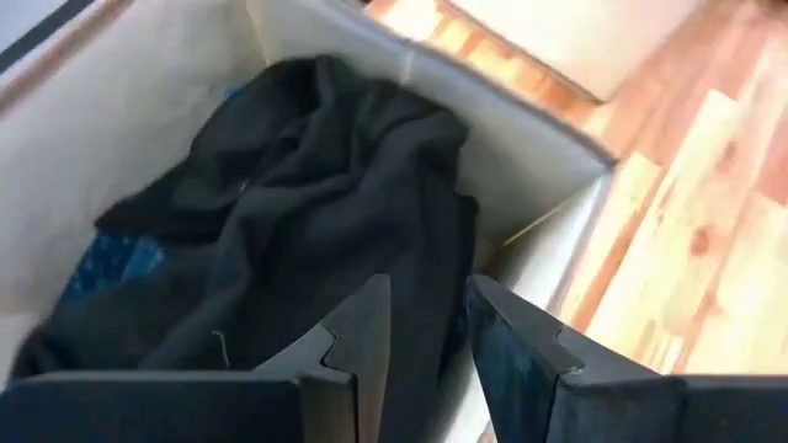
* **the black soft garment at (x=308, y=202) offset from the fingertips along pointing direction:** 12 cm
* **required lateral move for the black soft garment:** Left
